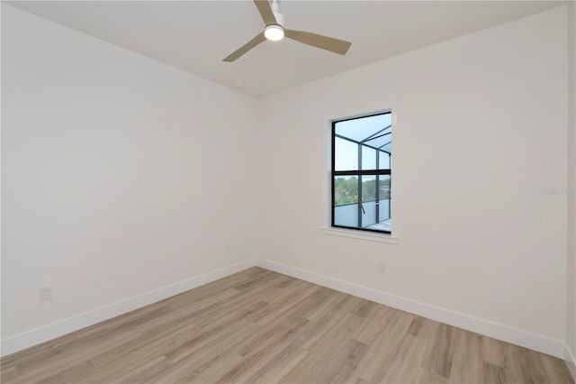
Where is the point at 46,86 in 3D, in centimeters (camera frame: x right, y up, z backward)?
(-208, 90, -220)

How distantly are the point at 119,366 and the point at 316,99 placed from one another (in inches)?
134

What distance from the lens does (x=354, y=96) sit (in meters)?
3.12

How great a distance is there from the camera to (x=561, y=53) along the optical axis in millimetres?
2010

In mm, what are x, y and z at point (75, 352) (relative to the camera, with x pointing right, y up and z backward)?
(-1728, -1297, -2076)

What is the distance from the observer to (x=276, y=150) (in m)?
3.94

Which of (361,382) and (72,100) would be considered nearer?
(361,382)

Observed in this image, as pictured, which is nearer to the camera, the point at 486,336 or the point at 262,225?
the point at 486,336

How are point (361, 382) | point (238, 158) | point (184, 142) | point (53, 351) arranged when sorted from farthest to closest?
point (238, 158) > point (184, 142) > point (53, 351) > point (361, 382)

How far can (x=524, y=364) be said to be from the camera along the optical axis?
6.32ft

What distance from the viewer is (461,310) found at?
7.96 feet

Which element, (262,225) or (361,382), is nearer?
(361,382)

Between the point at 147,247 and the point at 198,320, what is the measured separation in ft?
3.33

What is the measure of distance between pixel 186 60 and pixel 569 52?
11.4ft

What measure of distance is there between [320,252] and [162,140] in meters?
2.44

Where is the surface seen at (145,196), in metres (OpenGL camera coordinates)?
(-1.60, -0.06, -2.87)

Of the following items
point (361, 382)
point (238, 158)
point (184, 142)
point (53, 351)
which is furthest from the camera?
point (238, 158)

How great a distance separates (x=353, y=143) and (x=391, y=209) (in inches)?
42.4

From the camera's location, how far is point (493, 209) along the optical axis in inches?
89.7

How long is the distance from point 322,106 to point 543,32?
210 centimetres

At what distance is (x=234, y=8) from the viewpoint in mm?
2045

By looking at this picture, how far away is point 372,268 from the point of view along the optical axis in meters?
2.99

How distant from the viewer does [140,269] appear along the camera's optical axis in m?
2.84
